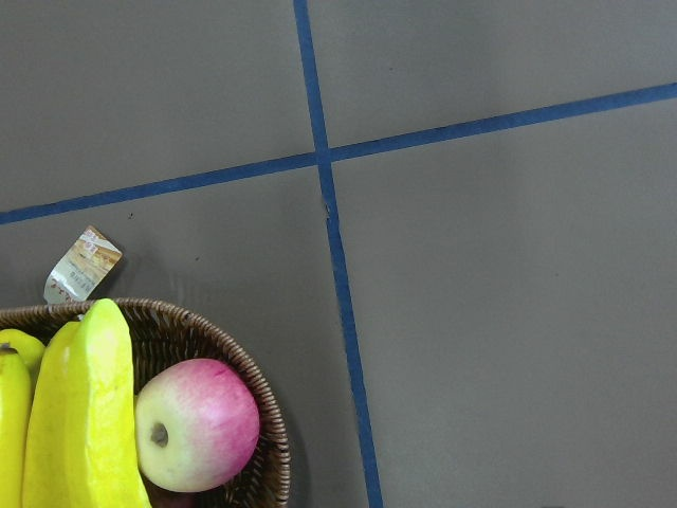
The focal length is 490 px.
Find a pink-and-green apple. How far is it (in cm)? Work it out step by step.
Pixel: (196, 422)
Edges: (137, 434), (259, 416)
Apparent size = sqrt((259 - 137)^2 + (434 - 416)^2) = 123 px
Real size ≈ 7.4 cm
Depth = focal length * real size / apparent size = 490 * 7.4 / 123 = 29.5 cm
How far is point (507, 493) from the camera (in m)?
0.346
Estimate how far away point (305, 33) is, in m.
0.368
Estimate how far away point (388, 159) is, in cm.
35.8
